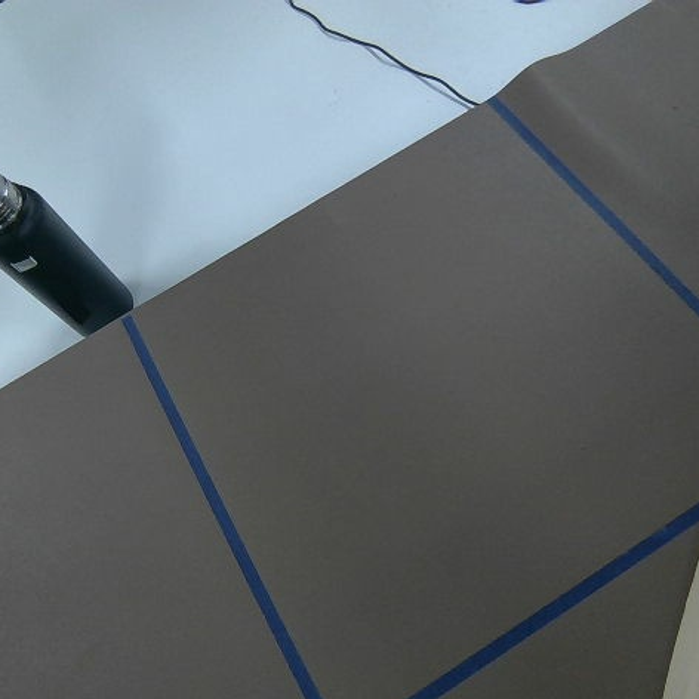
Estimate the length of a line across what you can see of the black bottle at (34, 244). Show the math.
True size ≈ 6.7 cm
Endpoints: (7, 272), (61, 219)
Size in pixels = √((61 - 7)² + (272 - 219)²) = 76 px
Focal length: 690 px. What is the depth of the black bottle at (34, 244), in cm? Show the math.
Distance from the camera = focal length × true size / size in pixels = 690 × 6.7 / 76 = 60.8 cm
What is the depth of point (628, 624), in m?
0.463
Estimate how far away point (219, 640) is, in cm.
50.3
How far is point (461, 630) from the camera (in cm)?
47.9
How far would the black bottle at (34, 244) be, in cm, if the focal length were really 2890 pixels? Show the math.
Distance from the camera = focal length × true size / size in pixels = 2890 × 6.7 / 76 = 254.8 cm
